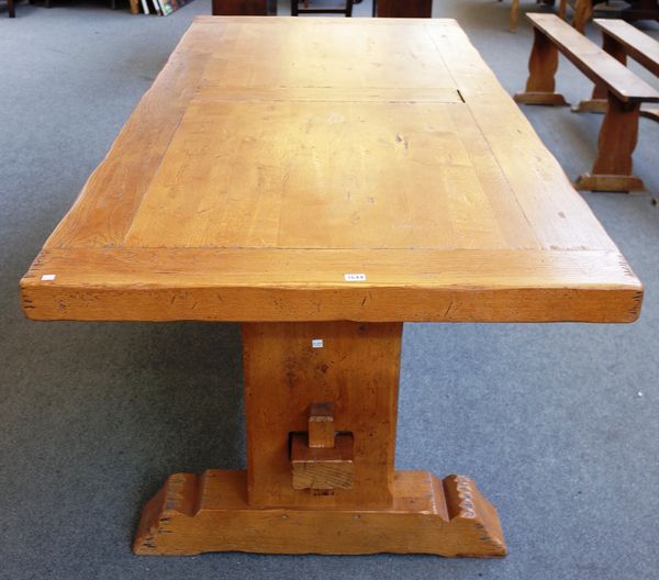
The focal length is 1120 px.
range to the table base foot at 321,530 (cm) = 198
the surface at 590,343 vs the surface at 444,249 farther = surface at 590,343
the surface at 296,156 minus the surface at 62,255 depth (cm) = 30
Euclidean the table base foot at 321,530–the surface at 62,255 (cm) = 69
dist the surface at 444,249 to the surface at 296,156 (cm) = 40
